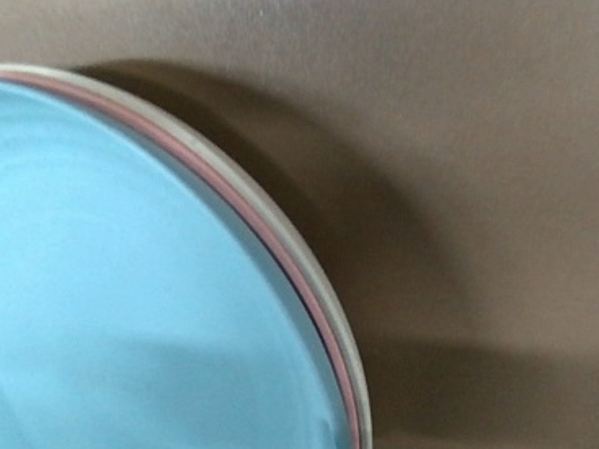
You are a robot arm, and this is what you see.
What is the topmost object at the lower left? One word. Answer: Plate
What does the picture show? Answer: Part of a stack of round plates, blue on top with pink and cream rims beneath, against a plain brown surface.
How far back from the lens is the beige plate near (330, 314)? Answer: 15.2 centimetres.
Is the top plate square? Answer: No, the top plate has a round, curved edge.
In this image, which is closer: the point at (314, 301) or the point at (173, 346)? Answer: The point at (314, 301).
